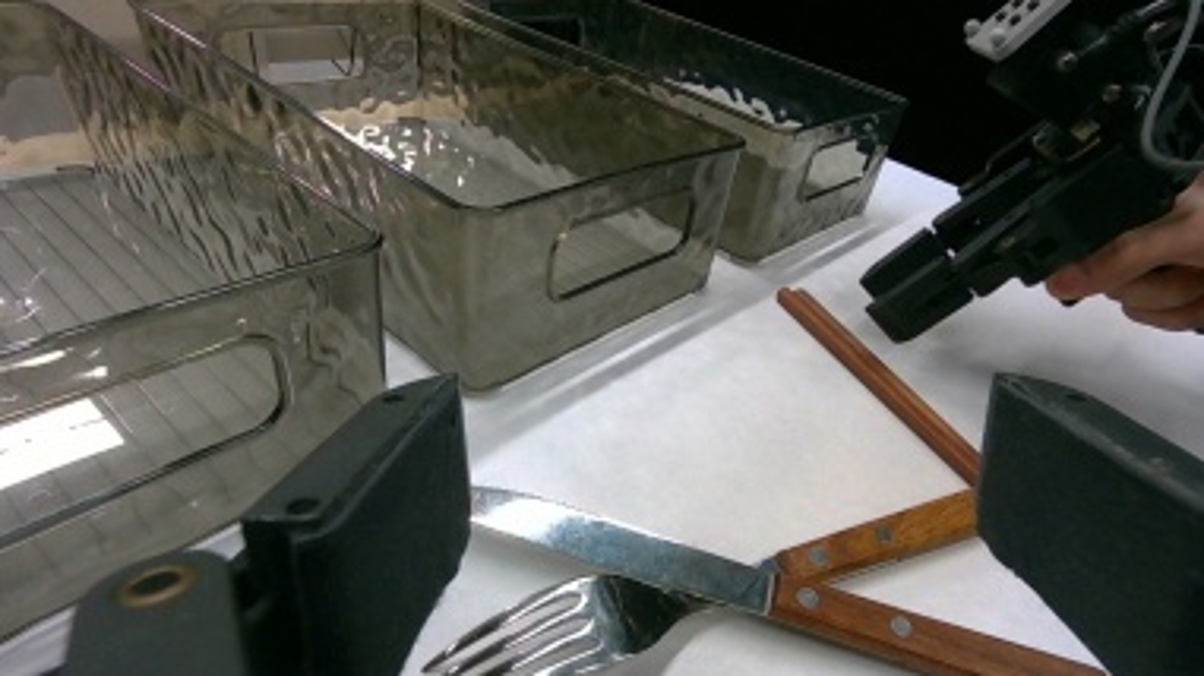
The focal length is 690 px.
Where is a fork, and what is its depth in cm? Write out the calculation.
Position in the image: (589, 623)
Endpoints: (436, 674), (676, 594)
Span in pixels = √((676 − 436)² + (674 − 594)²) = 253 px
Real span ≈ 6.4 cm
Depth = focal length × real span / span in pixels = 690 × 6.4 / 253 = 17.5 cm
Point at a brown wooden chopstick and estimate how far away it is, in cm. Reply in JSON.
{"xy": [955, 450], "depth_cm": 27.3}
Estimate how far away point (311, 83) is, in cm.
40.4
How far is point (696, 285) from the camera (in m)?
0.34
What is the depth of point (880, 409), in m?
0.29
